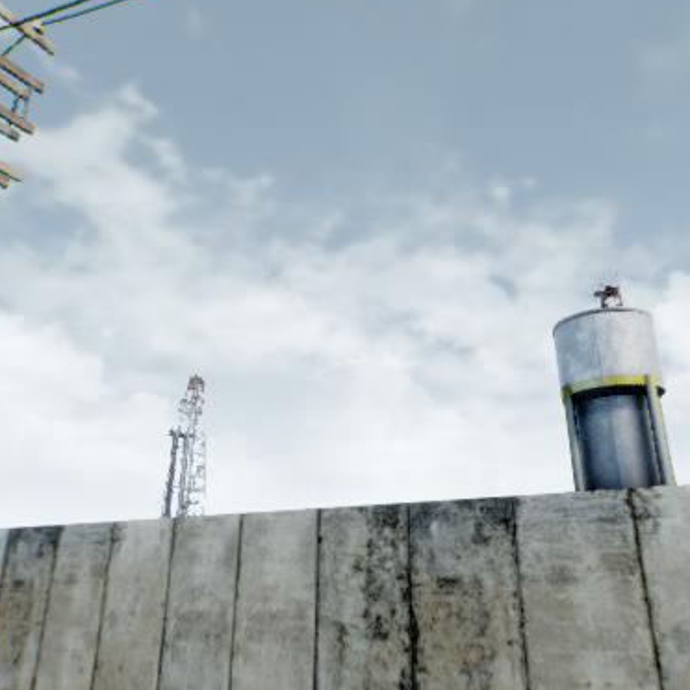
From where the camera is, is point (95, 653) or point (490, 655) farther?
point (95, 653)

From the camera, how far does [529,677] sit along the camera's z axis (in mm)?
5694

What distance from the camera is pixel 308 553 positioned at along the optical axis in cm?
739

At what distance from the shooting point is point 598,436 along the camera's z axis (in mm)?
22620

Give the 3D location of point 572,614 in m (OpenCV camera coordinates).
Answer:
(2.24, 2.65, 5.65)

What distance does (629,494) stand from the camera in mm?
5684

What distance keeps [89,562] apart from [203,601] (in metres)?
2.35

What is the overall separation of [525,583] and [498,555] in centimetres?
38

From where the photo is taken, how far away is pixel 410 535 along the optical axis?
6768 mm

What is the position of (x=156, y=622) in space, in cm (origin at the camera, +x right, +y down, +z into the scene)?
(-248, 375, 831)

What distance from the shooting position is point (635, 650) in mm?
5288

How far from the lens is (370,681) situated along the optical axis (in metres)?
6.52

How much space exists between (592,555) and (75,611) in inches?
294

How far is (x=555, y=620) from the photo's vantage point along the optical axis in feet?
18.8

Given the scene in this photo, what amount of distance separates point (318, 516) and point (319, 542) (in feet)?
1.01

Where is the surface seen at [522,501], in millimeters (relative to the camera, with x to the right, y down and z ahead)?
(1918, 1688, 6217)

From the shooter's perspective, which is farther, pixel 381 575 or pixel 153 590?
pixel 153 590

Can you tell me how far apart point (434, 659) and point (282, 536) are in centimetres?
241

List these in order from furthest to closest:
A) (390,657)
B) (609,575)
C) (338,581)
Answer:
(338,581) → (390,657) → (609,575)

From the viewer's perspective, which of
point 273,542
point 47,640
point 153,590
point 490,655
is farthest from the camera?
point 47,640

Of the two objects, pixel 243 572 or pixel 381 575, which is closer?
pixel 381 575

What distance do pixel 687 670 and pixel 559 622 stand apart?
1140mm

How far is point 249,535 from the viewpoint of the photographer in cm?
794
